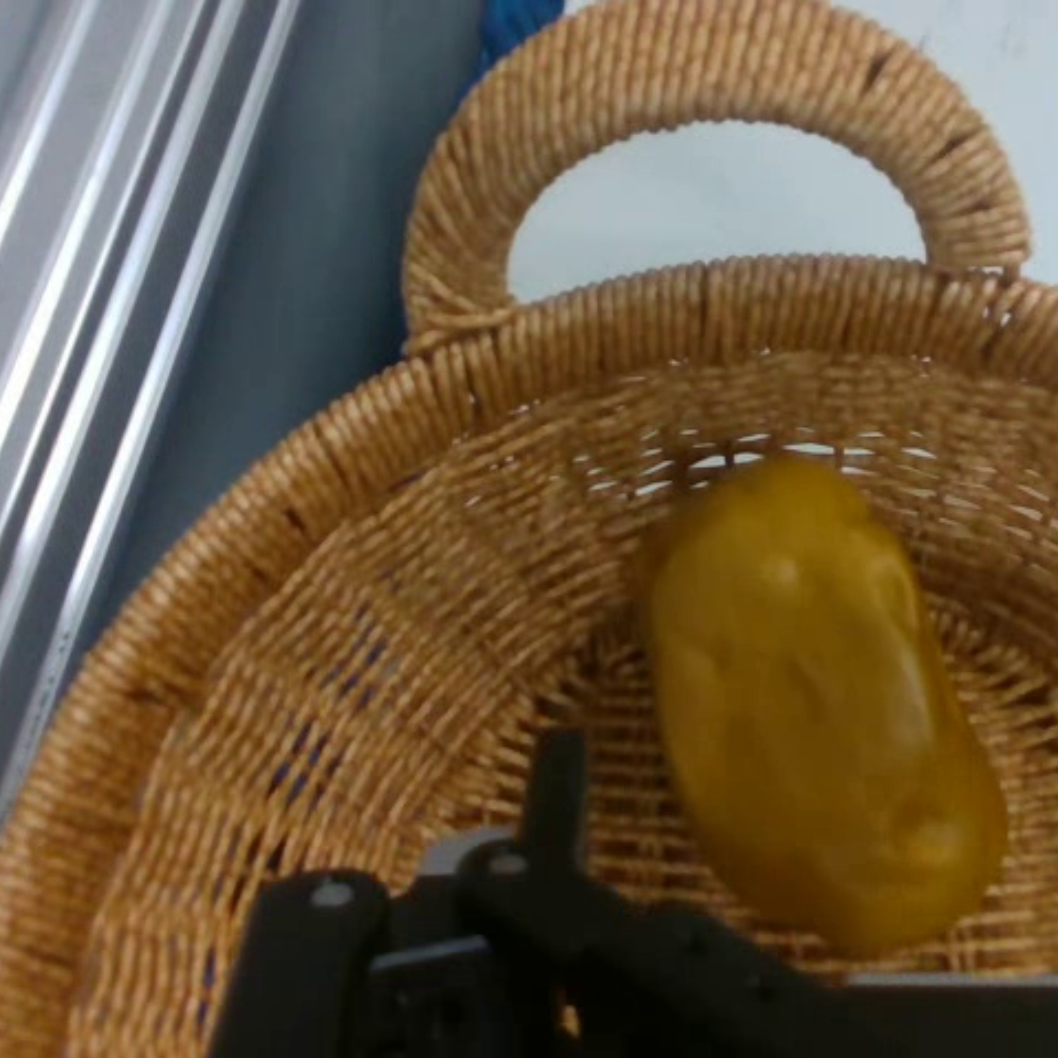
Looking at the potato seen at 821,706, how wide is it? (Unit: cm) Spell it out.
five centimetres
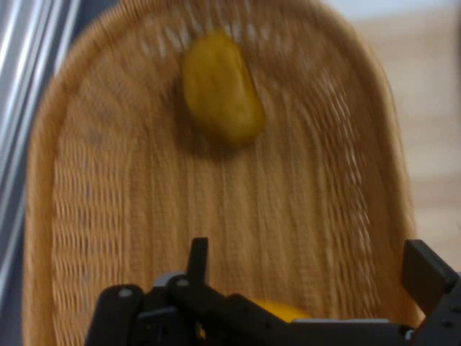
Looking at the fruit seen at 220,86, how wide is it? (Unit: cm) Spell it out.
five centimetres
